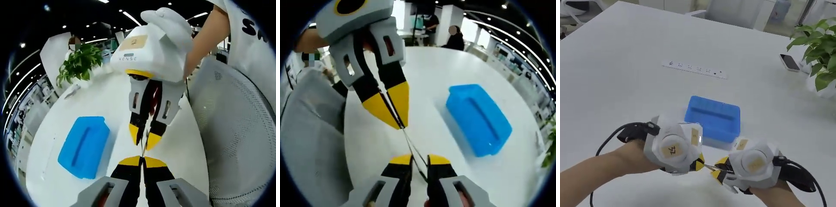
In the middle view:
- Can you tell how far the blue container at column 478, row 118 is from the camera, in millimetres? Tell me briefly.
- That's 210 mm.
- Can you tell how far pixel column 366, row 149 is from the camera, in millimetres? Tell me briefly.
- That's 140 mm.
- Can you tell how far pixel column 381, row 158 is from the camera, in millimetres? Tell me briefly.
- That's 136 mm.
